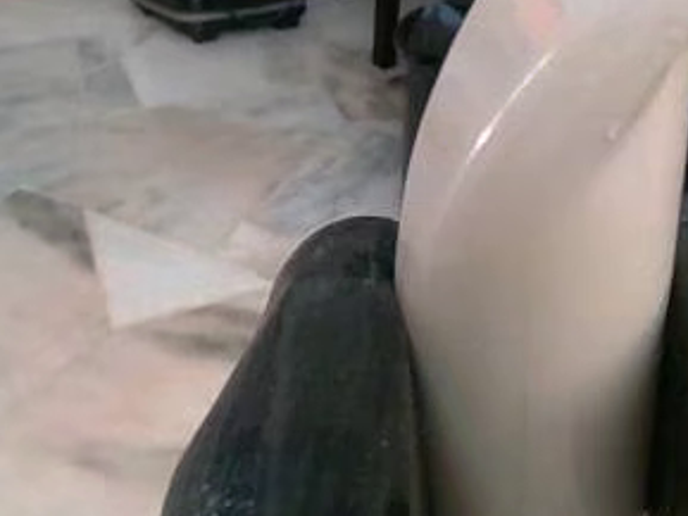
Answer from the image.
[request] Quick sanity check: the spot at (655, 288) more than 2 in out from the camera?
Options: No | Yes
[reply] Yes
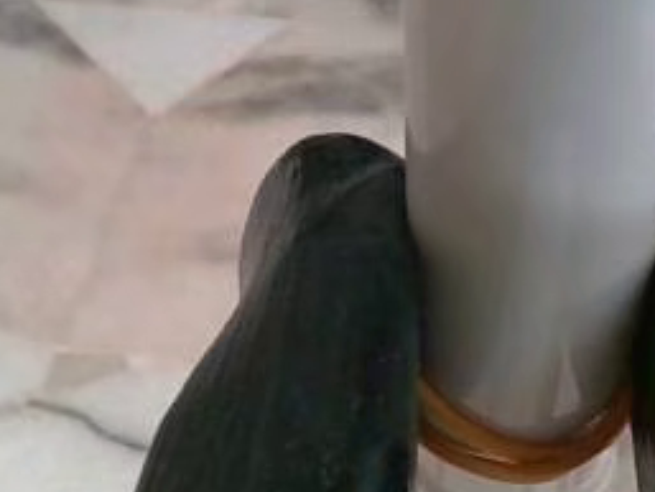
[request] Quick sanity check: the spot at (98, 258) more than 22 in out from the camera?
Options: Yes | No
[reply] Yes
